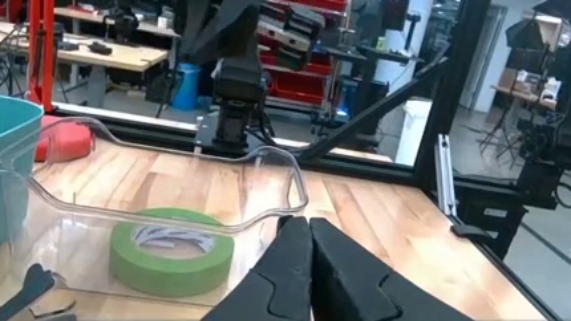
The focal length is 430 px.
- Which has the larger distance to the camera, the surface at x=231, y=250 or the surface at x=44, y=72?
- The surface at x=44, y=72
- Which has the larger distance to the camera, the surface at x=201, y=147 or the surface at x=426, y=16?
- The surface at x=426, y=16
- Which has the larger distance to the camera, the surface at x=47, y=137 or the surface at x=280, y=261?
- The surface at x=47, y=137
- In this photo, does the surface at x=251, y=204 lie less than 82 centimetres from the point the shot was taken from? (yes/no)
- Yes
